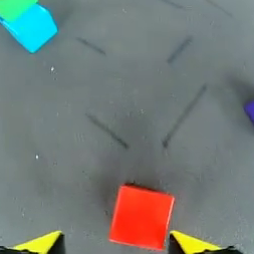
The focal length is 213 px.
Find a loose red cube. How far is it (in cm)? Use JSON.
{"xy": [143, 216], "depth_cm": 10.4}
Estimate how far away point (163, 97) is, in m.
0.14
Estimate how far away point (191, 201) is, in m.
0.13
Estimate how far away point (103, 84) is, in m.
0.14
